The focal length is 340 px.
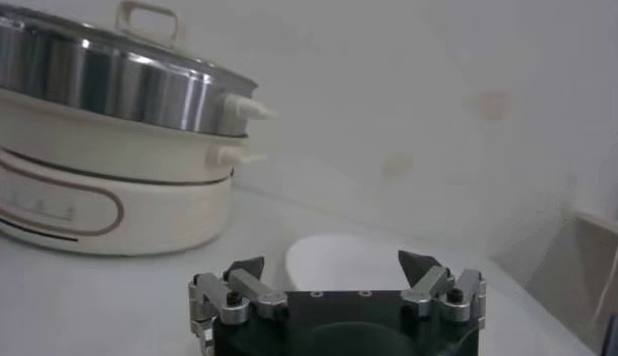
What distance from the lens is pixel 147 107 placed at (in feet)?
1.08

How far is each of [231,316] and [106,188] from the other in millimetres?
260

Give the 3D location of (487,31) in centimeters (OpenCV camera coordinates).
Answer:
(36.6, -30.1, 67.7)

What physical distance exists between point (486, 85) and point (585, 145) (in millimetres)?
251

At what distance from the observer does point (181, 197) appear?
381 millimetres

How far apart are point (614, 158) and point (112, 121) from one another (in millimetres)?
914

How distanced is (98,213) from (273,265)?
213 millimetres

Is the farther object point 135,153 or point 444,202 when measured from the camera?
point 444,202

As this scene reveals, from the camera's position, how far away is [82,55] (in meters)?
0.30

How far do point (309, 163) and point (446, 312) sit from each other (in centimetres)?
61.5

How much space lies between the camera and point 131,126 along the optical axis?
1.059 ft

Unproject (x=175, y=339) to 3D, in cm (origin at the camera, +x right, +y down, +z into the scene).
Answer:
(-11.0, 13.3, 27.5)

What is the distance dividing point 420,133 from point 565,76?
0.32 m

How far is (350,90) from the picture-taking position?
0.72m

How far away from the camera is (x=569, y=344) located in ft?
1.41

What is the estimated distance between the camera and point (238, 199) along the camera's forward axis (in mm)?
689

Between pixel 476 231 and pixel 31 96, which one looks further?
pixel 476 231

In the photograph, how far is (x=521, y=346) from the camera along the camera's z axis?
0.37 metres

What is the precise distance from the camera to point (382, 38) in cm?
70.0

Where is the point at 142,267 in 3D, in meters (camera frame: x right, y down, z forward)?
(-0.181, 0.097, 0.365)
